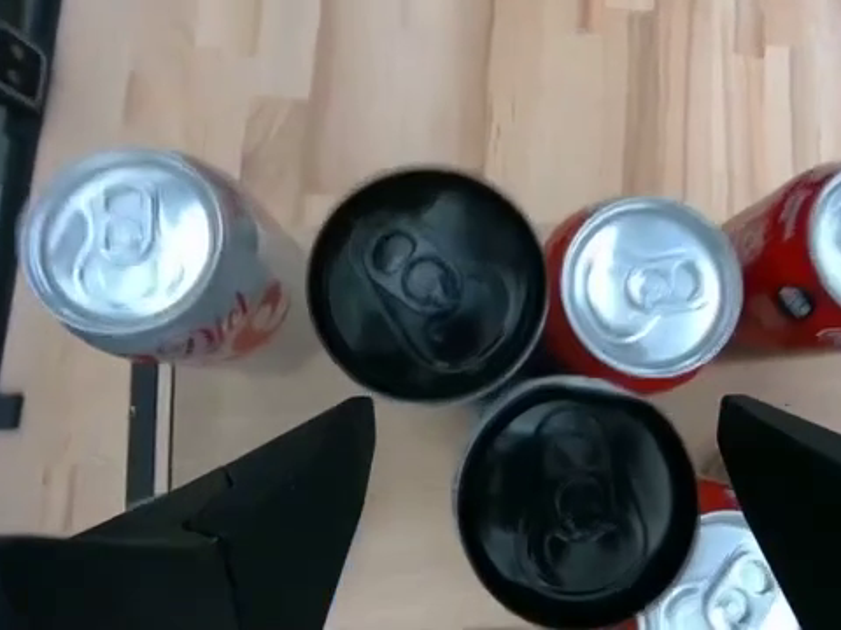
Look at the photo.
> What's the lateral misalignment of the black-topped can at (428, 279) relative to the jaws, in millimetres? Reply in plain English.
Laterally, the black-topped can at (428, 279) lies away from the gripper tips by 27mm left.
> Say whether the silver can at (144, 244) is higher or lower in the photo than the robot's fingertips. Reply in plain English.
In the photo, the silver can at (144, 244) appears higher than the robot's fingertips.
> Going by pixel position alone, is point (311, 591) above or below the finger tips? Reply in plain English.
In the shot, point (311, 591) is below the finger tips.
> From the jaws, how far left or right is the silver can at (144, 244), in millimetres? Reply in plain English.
Compared with the fingertips, the silver can at (144, 244) sits off to the side by 110mm left.
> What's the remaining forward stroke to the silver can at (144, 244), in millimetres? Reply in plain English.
For the fingertips to be even with the silver can at (144, 244), the arm must advance 60mm.
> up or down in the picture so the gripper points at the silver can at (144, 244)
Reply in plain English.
In the camera picture, the vertical way to aim at the silver can at (144, 244) is up.
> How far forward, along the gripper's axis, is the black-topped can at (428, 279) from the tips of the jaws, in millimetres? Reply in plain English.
The axial distance from the jaws to the black-topped can at (428, 279) is 29mm.
